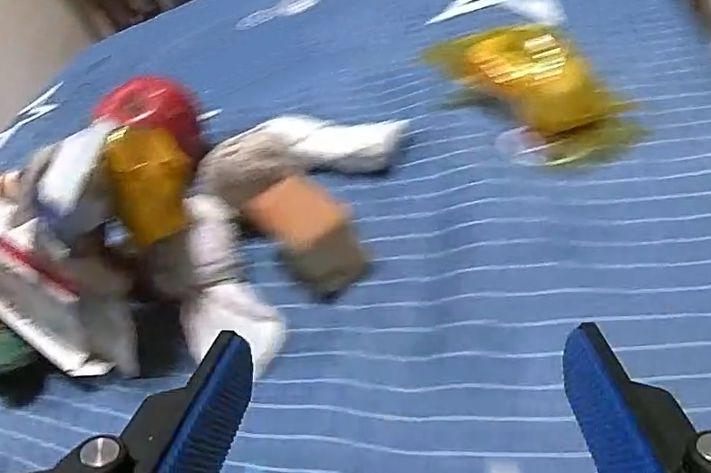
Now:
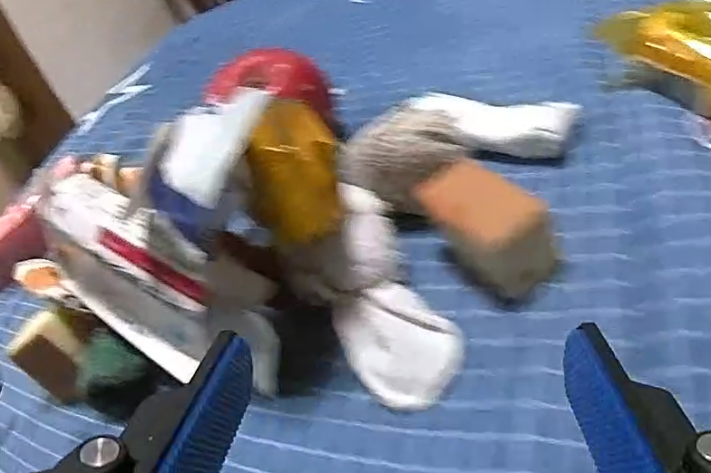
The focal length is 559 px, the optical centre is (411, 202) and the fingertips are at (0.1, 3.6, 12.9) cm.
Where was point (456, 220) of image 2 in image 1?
[282, 227]
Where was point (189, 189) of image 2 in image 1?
[56, 202]
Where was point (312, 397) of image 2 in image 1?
[162, 377]
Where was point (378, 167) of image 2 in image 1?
[223, 182]
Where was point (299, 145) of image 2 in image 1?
[149, 165]
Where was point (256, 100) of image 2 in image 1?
[103, 128]
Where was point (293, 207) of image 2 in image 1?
[142, 218]
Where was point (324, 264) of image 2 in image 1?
[174, 265]
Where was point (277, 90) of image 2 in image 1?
[148, 114]
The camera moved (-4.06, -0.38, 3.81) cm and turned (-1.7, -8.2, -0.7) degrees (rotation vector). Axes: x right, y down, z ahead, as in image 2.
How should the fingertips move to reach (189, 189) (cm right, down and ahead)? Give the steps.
In image 1: (56, 202)
Lens distortion: too large to triangulate
Estimated depth: about 16.9 cm
Right of the camera: about -7.1 cm
Down from the camera: about -0.4 cm
From the fingertips = (right, down, depth) - fingertips = (-7.1, -0.4, 16.9) - (0.1, 3.6, 12.9) = (-7.2, -4.0, 4.0) cm
Would closing now pinch that exact spot? no
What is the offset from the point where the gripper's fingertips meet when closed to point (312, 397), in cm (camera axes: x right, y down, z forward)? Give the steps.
In image 1: (162, 377)
Lens distortion: too large to triangulate
Estimated depth: about 20.5 cm
Right of the camera: about -3.8 cm
Down from the camera: about 7.6 cm
From the fingertips = (right, down, depth) - fingertips = (-3.8, 7.6, 20.5) - (0.1, 3.6, 12.9) = (-3.9, 4.0, 7.6) cm
Would closing now pinch that exact spot? no
